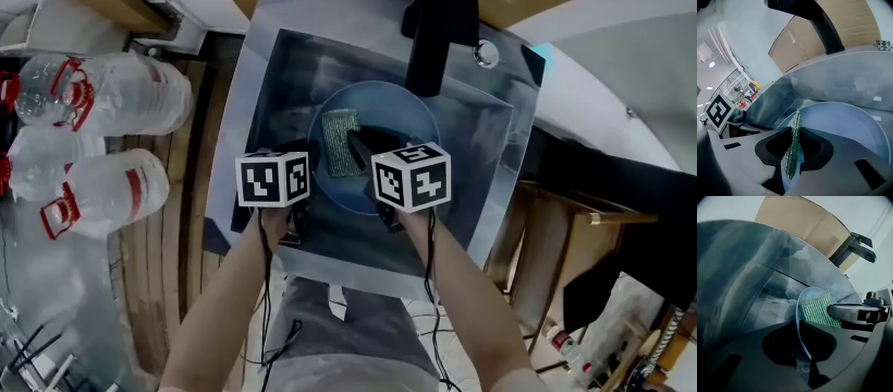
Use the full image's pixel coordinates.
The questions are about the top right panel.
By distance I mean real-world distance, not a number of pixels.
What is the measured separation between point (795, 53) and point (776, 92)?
21.8 cm

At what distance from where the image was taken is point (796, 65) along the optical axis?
10.11 inches

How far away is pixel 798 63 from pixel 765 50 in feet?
1.204

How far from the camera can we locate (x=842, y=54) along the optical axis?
0.064 meters

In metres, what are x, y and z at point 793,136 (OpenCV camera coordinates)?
(-0.003, 0.073, 0.098)

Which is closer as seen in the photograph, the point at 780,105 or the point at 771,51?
the point at 780,105

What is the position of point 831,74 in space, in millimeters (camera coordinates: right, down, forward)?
(75, -50, 102)

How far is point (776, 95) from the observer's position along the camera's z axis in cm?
23.0

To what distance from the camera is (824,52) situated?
170 mm

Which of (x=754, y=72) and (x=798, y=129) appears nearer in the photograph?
(x=798, y=129)

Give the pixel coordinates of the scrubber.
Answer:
(794, 148)

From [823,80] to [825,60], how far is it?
0.160ft

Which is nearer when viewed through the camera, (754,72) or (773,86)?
(773,86)

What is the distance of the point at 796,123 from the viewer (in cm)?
10.6

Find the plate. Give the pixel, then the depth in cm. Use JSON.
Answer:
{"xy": [844, 122], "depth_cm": 10.0}

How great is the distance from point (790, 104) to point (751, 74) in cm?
183.8

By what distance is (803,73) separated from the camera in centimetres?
15.0

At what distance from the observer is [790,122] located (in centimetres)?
10.8

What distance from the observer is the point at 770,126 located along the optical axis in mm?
223
